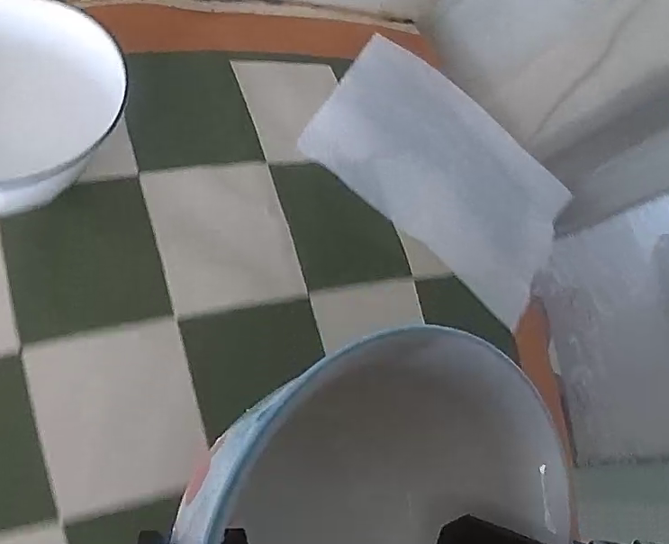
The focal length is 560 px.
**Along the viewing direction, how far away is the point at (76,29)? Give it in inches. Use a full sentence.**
Relative to the camera, the point at (76,29) sits at a depth of 9in.

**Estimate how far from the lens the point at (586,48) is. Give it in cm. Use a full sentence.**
Along the camera's viewing axis, the point at (586,48) is 36cm out.

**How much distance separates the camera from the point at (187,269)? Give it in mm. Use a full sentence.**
From the lens, the point at (187,269) is about 268mm away.

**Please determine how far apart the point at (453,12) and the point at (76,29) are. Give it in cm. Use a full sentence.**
The point at (453,12) and the point at (76,29) are 33cm apart.

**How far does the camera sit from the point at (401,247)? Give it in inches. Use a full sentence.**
The point at (401,247) is at a depth of 14in.

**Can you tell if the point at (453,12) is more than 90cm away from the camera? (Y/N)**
N

